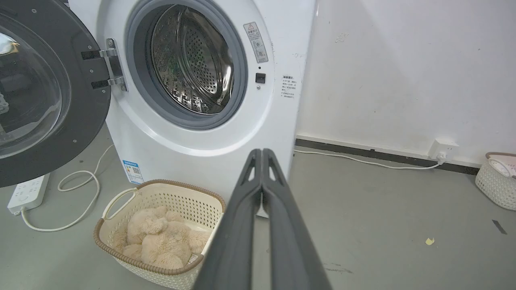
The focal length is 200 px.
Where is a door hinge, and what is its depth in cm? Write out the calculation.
Pixel: (110, 53)
Opposite edges: (106, 42), (116, 85)
Apparent size = sqrt((116 - 106)^2 + (85 - 42)^2) = 44 px
Real size ≈ 11.1 cm
Distance from the camera = focal length * real size / apparent size = 200 * 11.1 / 44 = 50.5 cm
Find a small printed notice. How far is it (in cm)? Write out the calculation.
Pixel: (289, 83)
Opposite edges: (288, 97), (289, 76)
Apparent size = sqrt((289 - 288)^2 + (97 - 76)^2) = 21 px
Real size ≈ 4.5 cm
Distance from the camera = focal length * real size / apparent size = 200 * 4.5 / 21 = 42.9 cm
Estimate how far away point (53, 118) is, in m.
0.457
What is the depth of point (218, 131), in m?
0.552
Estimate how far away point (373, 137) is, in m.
0.970
